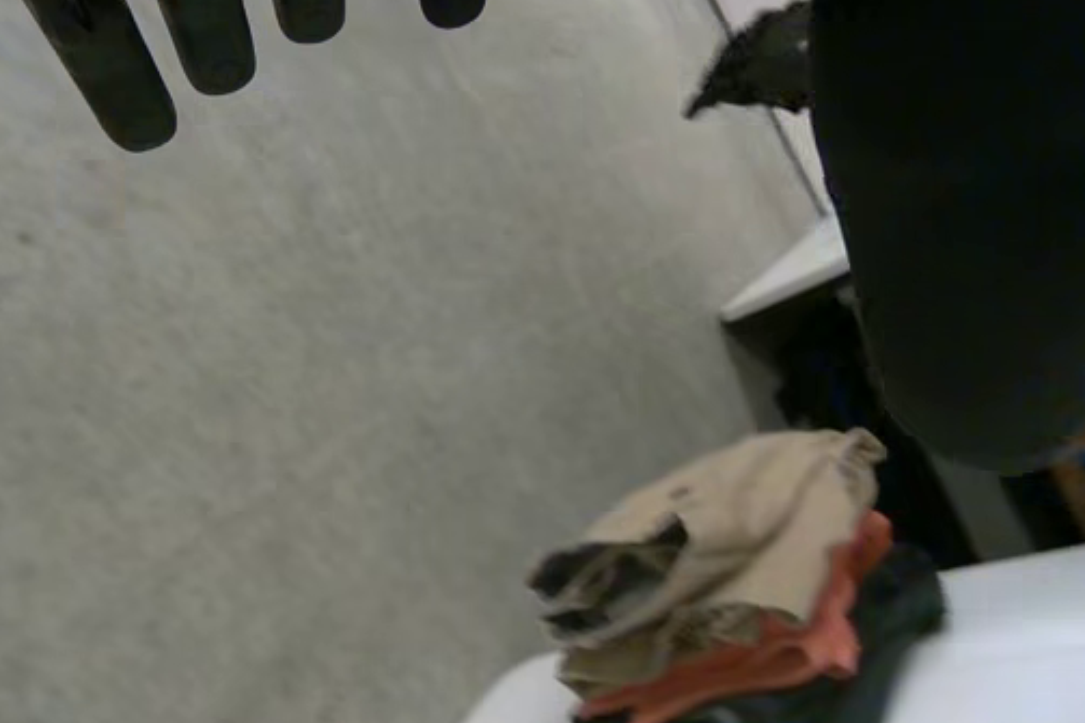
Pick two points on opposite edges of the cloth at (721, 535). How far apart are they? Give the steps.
Physical size ≈ 21.6 cm
Opposite edges: (545, 556), (856, 520)
Size in pixels = √((856 − 545)² + (556 − 520)²) = 313 px
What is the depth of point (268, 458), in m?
0.811
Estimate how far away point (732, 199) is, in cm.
205.3
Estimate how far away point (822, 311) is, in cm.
174.0
